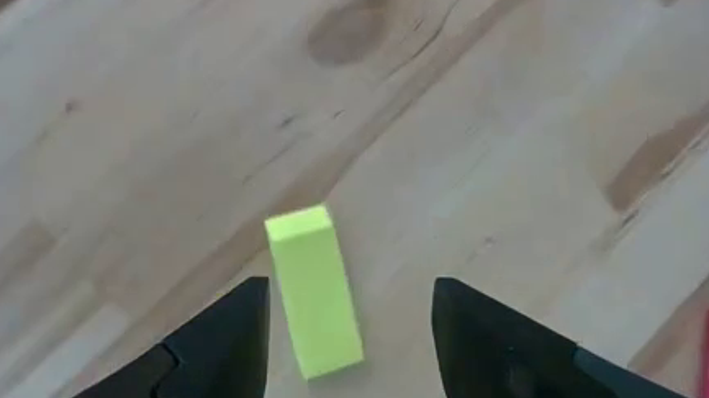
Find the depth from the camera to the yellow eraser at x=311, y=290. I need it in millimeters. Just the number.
161

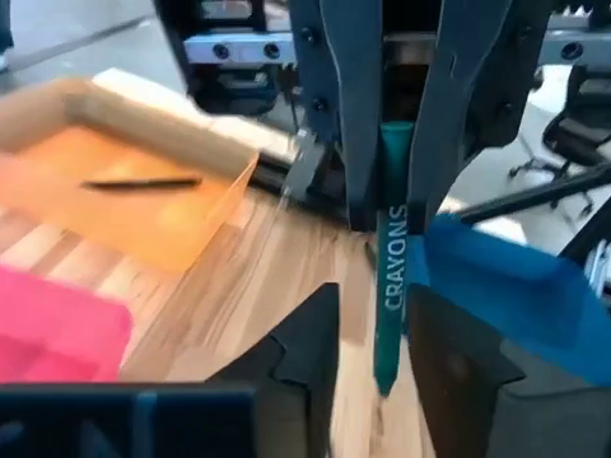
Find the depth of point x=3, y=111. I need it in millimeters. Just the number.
464

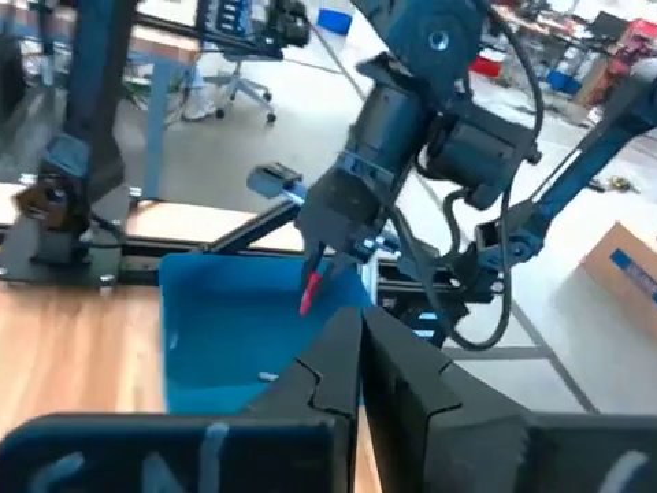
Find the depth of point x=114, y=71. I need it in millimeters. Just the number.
430

